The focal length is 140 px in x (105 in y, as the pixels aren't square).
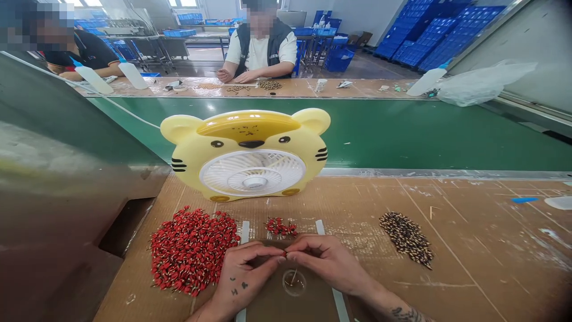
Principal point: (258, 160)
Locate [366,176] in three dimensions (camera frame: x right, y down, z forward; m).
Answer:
(0.323, 0.064, 0.418)

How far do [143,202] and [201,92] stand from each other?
81.7 cm

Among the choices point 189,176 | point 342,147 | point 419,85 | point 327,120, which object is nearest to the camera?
point 327,120

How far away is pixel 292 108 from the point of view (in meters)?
1.012

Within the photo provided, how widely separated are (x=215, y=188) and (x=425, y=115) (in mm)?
1525

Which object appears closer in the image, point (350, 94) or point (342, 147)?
point (350, 94)

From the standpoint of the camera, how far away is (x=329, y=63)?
119.81 inches

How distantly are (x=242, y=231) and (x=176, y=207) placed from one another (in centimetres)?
18.4

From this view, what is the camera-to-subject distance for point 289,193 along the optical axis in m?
0.337

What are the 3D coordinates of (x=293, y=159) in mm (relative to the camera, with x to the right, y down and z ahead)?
(53, -1, 216)

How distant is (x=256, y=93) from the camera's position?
81.5 cm

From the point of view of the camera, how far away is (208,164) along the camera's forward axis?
20.8cm

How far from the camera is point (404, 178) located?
1.377 ft

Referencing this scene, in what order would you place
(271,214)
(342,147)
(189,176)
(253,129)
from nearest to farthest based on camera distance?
(253,129) → (189,176) → (271,214) → (342,147)

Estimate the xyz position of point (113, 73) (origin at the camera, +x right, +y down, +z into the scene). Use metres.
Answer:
(-0.987, -0.773, 0.943)

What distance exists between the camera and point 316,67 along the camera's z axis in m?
3.080

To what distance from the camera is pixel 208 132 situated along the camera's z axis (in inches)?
5.98

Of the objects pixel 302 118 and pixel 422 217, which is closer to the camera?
pixel 302 118

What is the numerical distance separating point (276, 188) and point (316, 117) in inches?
7.56

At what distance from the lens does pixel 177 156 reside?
184mm

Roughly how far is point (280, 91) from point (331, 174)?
0.727 m

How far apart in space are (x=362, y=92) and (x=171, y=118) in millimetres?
1107

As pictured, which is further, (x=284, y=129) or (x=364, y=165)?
(x=364, y=165)
